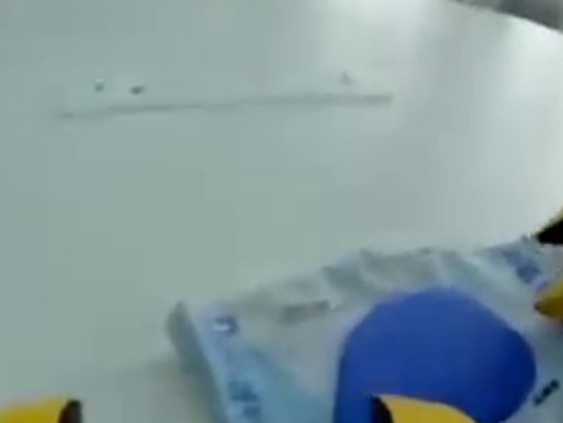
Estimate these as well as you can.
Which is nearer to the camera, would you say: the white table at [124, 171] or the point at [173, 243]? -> The point at [173, 243] is nearer.
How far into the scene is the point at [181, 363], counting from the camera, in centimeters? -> Roughly 16.3 centimeters.
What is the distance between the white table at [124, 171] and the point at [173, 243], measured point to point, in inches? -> They're about 2.6 inches apart.
